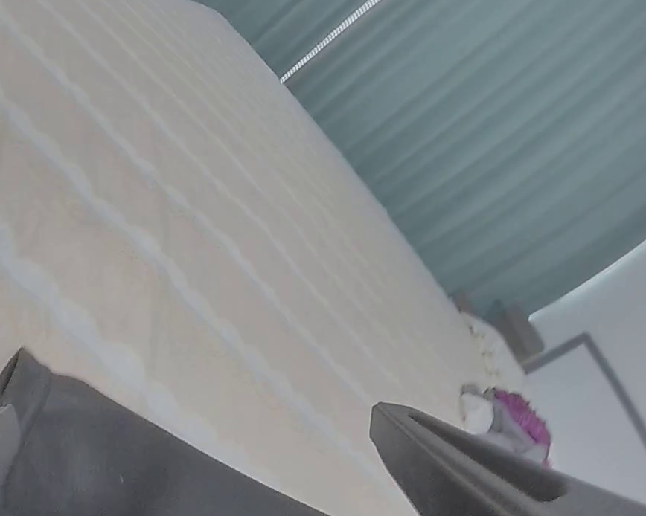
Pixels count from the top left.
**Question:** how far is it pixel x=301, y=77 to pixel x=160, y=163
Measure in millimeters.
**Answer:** 1359 millimeters

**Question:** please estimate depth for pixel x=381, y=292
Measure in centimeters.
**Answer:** 68.2 centimeters

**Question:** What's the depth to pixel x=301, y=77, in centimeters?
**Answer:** 148.2 centimeters

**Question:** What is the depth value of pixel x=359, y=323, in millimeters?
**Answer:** 489 millimeters

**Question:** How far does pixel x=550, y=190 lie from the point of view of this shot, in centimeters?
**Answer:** 171.0 centimeters

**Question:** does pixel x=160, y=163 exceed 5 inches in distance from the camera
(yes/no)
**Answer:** yes

